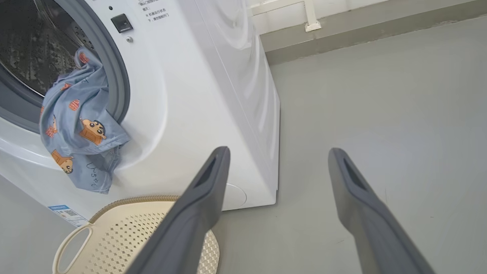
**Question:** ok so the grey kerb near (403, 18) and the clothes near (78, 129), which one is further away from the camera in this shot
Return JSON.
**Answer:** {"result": "grey kerb"}

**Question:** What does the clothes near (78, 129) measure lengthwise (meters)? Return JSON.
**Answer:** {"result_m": 0.229}

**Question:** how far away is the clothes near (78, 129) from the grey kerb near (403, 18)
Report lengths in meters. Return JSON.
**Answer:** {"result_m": 0.992}

